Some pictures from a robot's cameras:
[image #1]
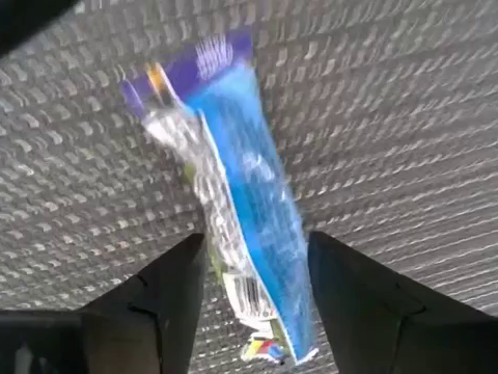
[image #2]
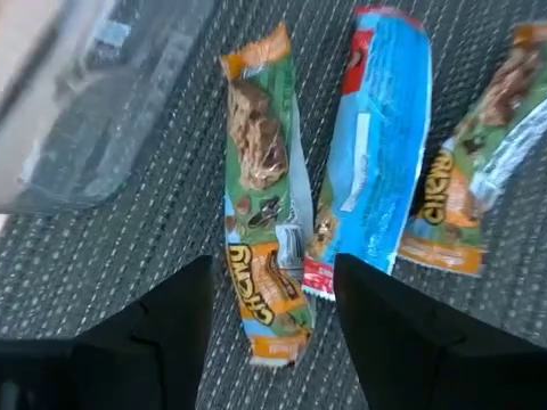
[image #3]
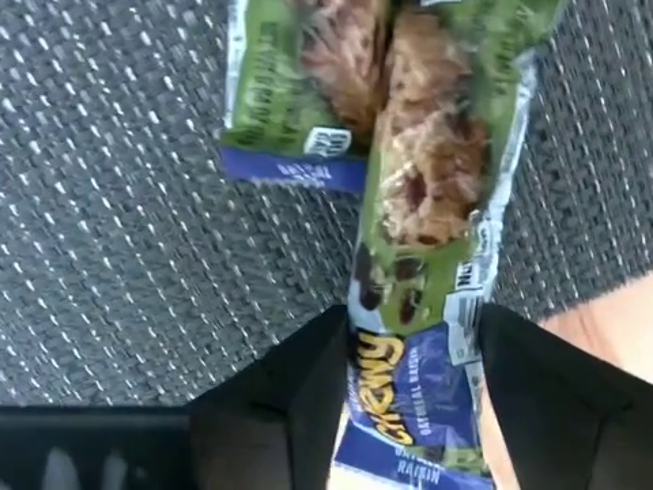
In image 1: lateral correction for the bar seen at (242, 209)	left by 0.6 centimetres
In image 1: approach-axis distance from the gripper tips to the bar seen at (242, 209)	1.0 centimetres
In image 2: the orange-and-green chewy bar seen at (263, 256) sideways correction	left by 0.2 centimetres
